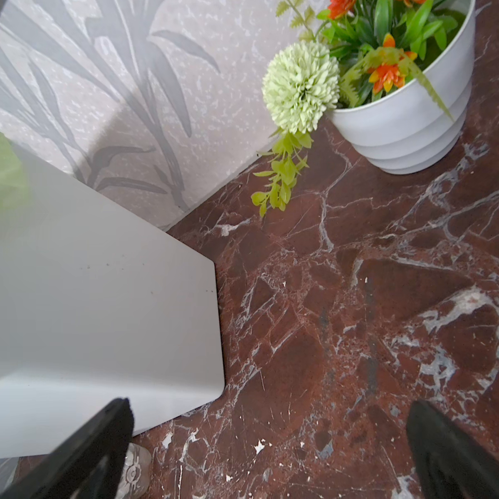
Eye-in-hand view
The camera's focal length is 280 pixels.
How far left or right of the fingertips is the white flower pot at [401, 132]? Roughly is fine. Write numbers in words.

one hundred nineteen millimetres right

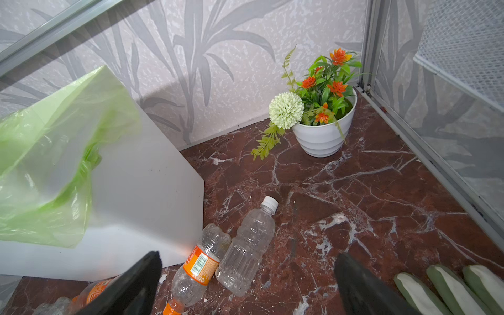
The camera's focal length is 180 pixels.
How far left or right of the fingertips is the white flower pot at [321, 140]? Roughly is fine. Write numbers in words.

one hundred fifty-three millimetres right

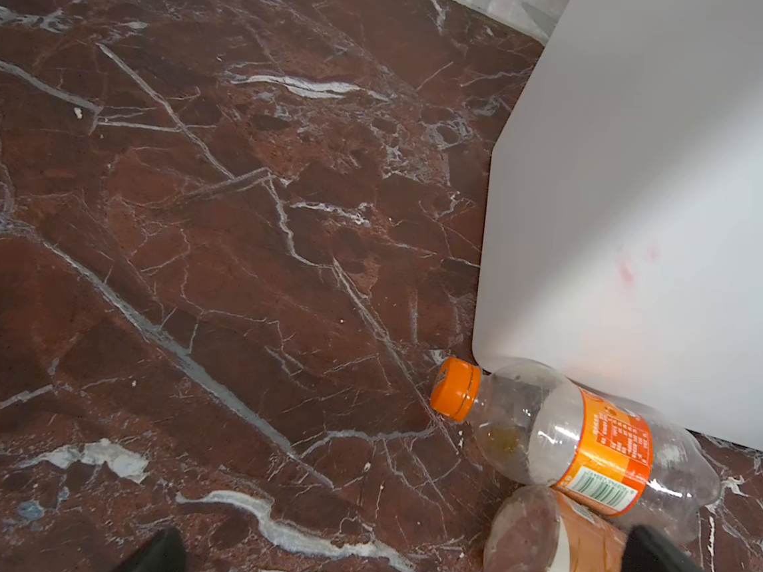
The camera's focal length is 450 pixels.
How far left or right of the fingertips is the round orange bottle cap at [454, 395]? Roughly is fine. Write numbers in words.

twenty-nine millimetres right

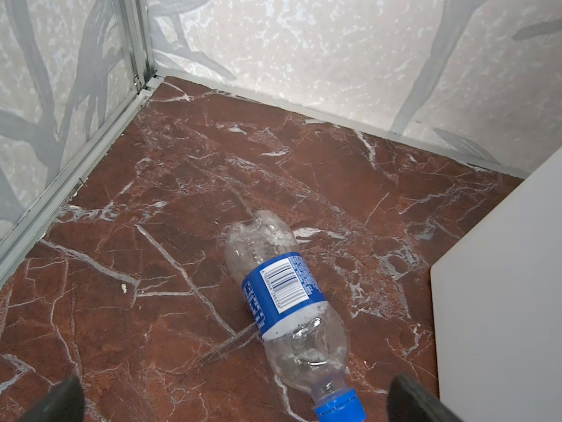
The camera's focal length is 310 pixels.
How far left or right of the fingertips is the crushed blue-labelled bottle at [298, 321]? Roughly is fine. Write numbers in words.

forty-six millimetres right

